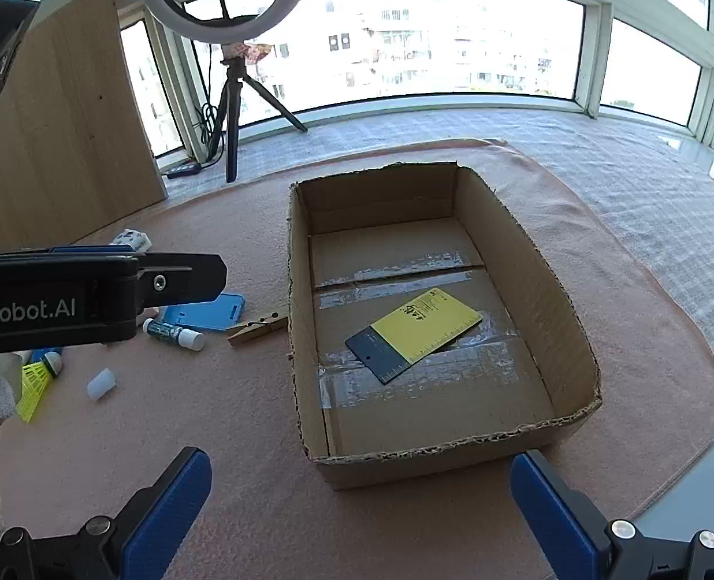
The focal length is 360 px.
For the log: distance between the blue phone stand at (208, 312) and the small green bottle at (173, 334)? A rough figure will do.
37mm.
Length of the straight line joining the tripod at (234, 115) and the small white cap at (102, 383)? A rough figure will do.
405mm.
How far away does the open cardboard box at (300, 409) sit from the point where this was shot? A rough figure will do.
167mm.
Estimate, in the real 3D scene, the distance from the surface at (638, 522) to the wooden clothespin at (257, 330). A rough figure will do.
325mm.
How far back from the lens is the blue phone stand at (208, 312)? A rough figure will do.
297mm.
